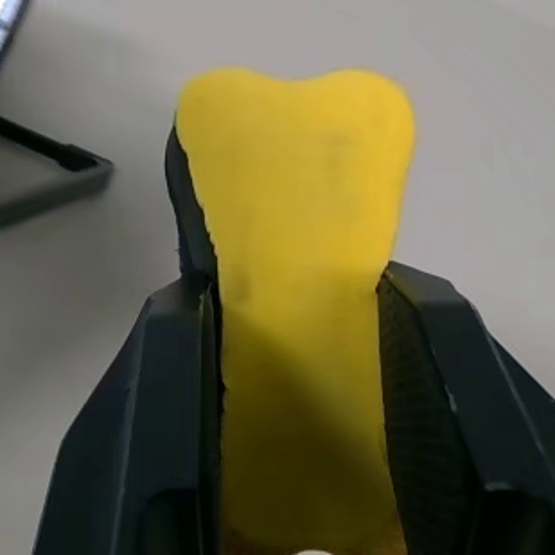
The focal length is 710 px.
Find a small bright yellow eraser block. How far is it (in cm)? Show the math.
Position in the image: (297, 162)
Opposite edges: (295, 81), (295, 552)
Apparent size = 552 - 81 = 471 px
Physical size ~ 6.5 cm
Depth = focal length * physical size / apparent size = 710 * 6.5 / 471 = 9.8 cm
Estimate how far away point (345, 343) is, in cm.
9.3
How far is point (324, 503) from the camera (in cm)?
9.1
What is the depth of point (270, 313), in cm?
9.4
